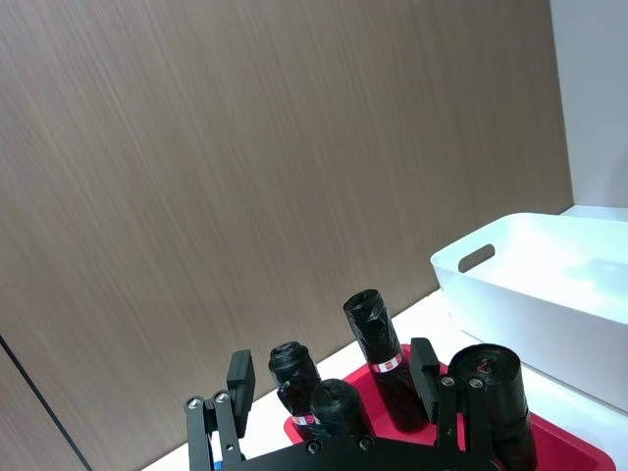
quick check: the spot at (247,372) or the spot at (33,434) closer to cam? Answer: The spot at (247,372)
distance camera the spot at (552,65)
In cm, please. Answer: 76.5 cm
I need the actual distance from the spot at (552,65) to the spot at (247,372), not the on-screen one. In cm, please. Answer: 87.2 cm
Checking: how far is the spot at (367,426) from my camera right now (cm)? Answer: 29.3 cm
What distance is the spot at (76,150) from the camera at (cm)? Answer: 44.1 cm
